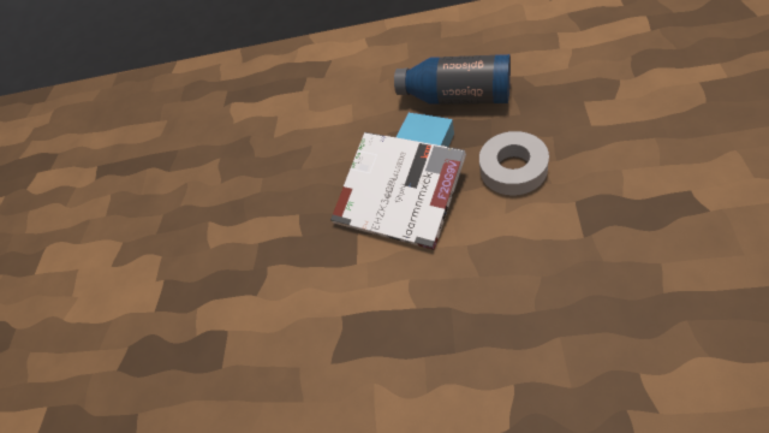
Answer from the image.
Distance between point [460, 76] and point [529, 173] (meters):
0.135
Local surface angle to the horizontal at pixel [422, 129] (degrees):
0
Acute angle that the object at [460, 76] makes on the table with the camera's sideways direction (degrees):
12
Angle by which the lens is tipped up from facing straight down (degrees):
36
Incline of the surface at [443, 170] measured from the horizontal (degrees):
14
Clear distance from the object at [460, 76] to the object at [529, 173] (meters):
0.046
